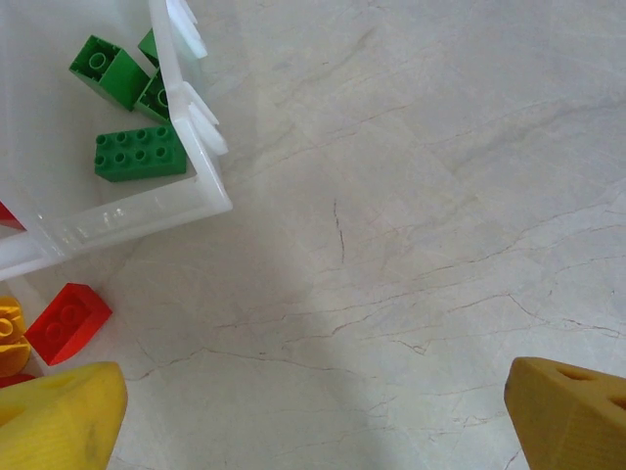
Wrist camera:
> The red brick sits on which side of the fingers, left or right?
Left
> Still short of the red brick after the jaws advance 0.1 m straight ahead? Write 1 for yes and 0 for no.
1
